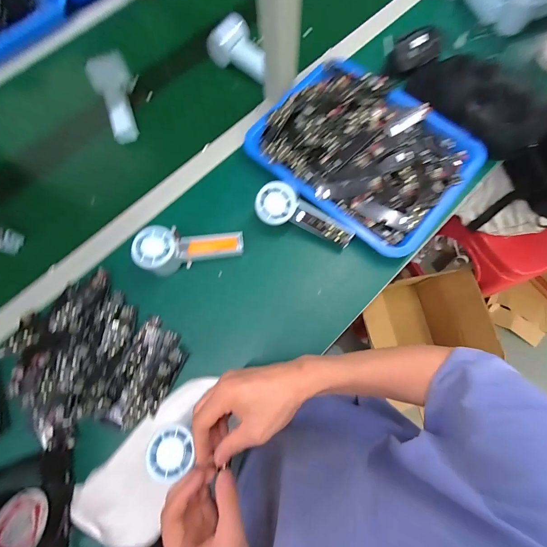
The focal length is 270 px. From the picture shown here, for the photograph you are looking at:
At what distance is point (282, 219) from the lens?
403mm

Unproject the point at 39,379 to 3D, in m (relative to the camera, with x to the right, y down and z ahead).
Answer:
(-0.318, 0.144, 0.385)

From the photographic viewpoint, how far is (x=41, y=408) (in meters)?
0.39

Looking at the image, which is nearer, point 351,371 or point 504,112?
point 351,371

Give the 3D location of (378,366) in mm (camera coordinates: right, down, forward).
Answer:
(119, 105, 309)

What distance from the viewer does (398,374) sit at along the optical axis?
300mm

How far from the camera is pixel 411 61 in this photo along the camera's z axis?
481 millimetres

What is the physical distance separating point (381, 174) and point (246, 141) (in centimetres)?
22.8

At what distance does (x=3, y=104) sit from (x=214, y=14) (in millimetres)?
629

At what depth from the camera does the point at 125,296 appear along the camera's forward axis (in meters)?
0.43

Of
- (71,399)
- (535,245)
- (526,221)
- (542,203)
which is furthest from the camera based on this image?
(535,245)

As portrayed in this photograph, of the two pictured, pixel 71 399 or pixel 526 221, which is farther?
pixel 526 221

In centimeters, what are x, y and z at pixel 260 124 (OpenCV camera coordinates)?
(-2.2, -25.3, 45.6)

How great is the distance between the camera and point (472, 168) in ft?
1.39

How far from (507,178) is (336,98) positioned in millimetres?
485

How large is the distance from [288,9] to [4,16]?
626 millimetres

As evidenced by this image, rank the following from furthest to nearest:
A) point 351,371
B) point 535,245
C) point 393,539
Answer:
point 535,245 > point 351,371 > point 393,539

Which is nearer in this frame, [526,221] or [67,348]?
[67,348]

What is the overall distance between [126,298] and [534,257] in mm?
998

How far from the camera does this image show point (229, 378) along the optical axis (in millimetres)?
289

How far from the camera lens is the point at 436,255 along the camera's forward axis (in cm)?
116.8

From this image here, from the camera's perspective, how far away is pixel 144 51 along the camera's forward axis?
2.046 ft

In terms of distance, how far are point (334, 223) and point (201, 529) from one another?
0.40 metres
